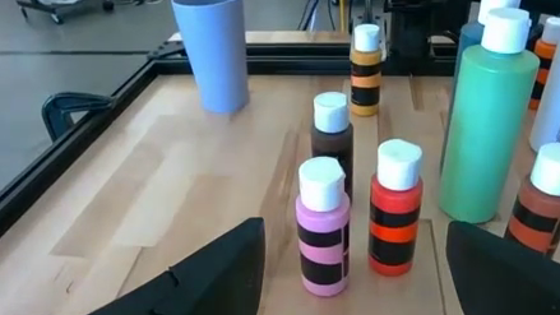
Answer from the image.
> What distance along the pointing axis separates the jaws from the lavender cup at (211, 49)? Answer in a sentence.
The fingertips would come level with the lavender cup at (211, 49) after a forward move of 374mm.
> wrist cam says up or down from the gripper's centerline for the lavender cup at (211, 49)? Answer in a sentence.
To point right at the lavender cup at (211, 49), the image-frame shift for the gripper is up.
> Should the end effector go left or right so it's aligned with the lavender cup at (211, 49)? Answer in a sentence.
From the hand's current position, the lavender cup at (211, 49) is to the left.
